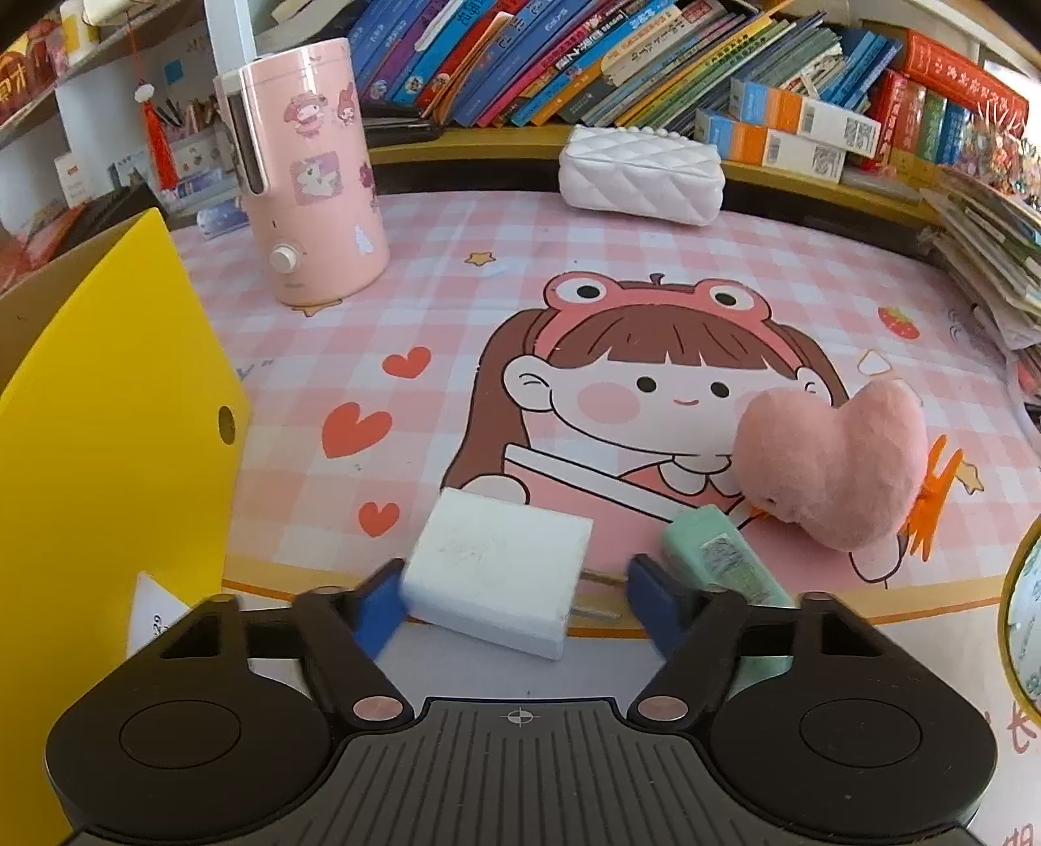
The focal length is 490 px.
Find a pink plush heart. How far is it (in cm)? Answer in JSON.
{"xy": [833, 459], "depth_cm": 13.7}
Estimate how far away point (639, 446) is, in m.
0.200
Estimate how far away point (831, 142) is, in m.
0.314
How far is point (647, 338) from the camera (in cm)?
24.6
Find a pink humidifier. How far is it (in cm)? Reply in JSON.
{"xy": [306, 176], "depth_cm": 21.7}
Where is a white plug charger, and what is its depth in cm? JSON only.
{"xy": [498, 580], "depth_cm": 13.7}
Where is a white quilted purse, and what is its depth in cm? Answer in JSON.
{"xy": [641, 173], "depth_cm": 29.9}
